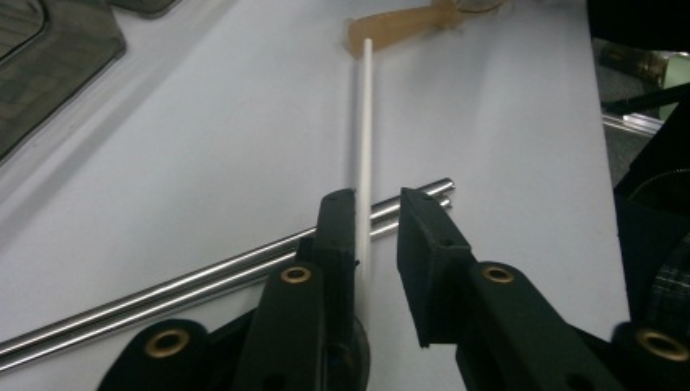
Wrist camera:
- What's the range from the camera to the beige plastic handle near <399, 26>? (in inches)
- That's 8.1 inches.
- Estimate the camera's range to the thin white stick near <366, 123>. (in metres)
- About 0.178 metres.
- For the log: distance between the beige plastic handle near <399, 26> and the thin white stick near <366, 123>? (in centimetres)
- Around 7.2 centimetres, point to point.
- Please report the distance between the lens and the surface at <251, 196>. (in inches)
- Somewhere near 6.0 inches.
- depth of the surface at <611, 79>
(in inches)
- The depth is 51.0 inches.
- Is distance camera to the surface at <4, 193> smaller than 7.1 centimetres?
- no
